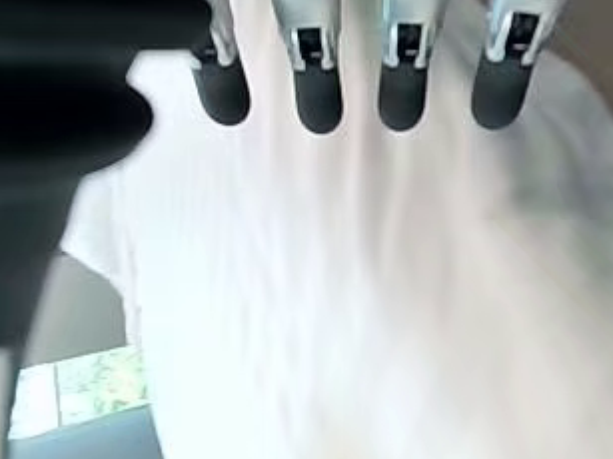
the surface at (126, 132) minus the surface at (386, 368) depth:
-187 millimetres
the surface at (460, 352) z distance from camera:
229 millimetres
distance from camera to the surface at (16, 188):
63 millimetres
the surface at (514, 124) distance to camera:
253 millimetres
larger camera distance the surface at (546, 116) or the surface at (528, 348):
the surface at (546, 116)
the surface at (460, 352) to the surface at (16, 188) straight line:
193 millimetres
